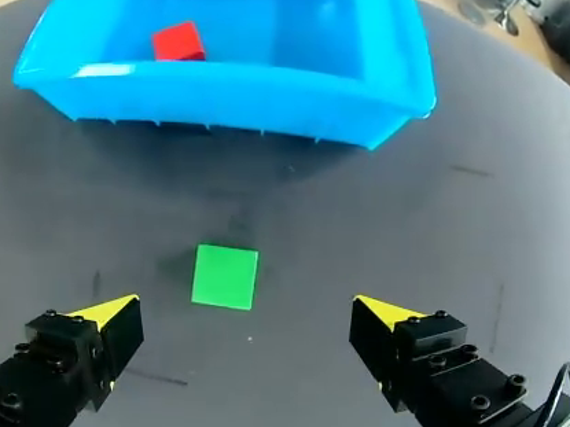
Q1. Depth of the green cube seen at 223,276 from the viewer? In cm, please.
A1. About 14 cm.

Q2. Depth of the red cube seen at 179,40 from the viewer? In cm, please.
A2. About 16 cm.

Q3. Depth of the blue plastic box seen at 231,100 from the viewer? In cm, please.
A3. About 14 cm.

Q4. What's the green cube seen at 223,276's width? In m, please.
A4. About 0.03 m.

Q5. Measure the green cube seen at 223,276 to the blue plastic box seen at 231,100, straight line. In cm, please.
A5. About 9 cm.

